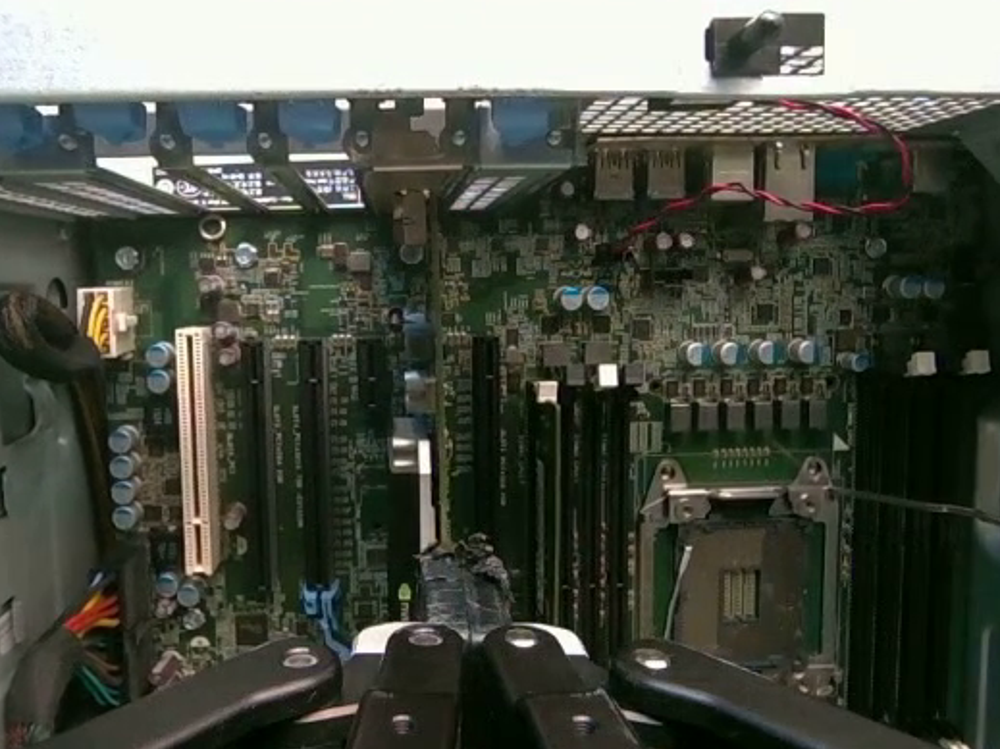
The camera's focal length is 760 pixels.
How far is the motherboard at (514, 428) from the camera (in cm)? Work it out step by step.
True size ≈ 27.7 cm
Endpoints: (110, 420), (855, 435)
Apparent size = √((855 - 110)² + (435 - 420)²) = 745 px
Depth = focal length · true size / apparent size = 760 · 27.7 / 745 = 28.3 cm
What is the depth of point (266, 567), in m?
0.272
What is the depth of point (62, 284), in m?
0.258
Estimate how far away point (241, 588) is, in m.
0.280
